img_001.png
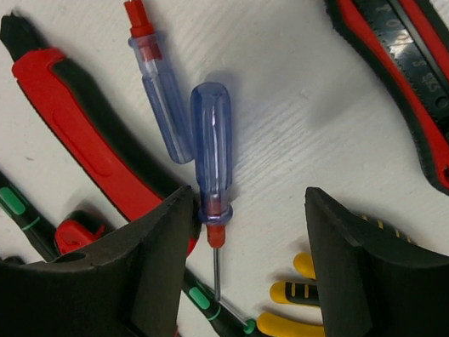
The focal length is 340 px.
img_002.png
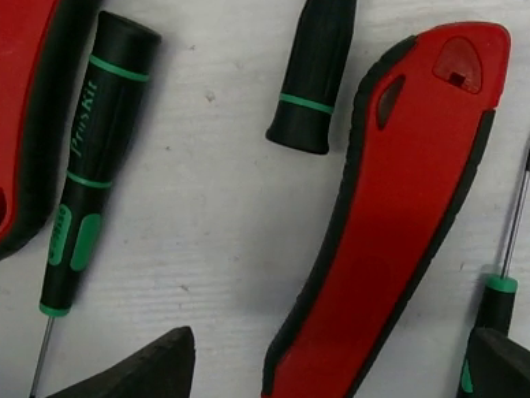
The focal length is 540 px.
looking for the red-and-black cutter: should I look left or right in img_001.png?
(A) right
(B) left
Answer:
A
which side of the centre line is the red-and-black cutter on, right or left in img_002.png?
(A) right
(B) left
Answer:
A
